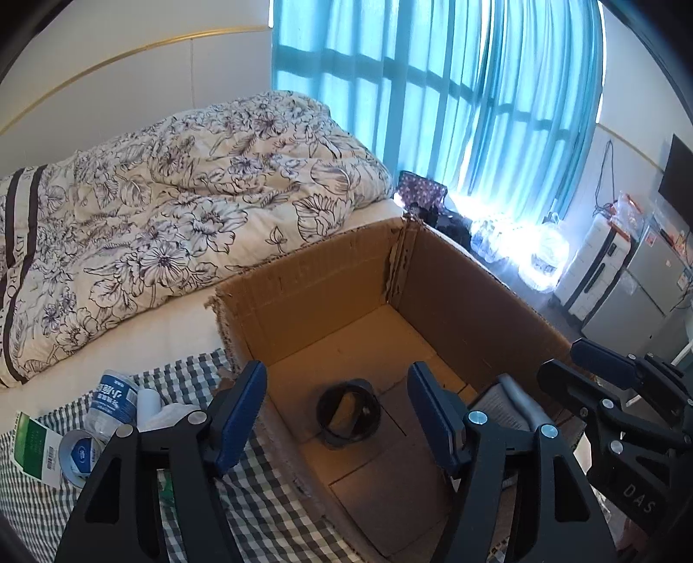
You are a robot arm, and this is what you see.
Find the distance between the surface at 521,145 and the camera.
131.6 cm

Say the depth of the open cardboard box at 477,295.
23.5 cm

Distance, the flowered duvet at 173,208 to the surface at 281,366?
36.8 cm

Along the viewing direction, how far away is the flowered duvet at 173,208?
41.9 cm

Looking at this photo, what's the depth of the surface at 281,366?
30.4 cm

Please tell me the depth of the checked cloth at 269,520 as seen from the camera.
18.6 cm

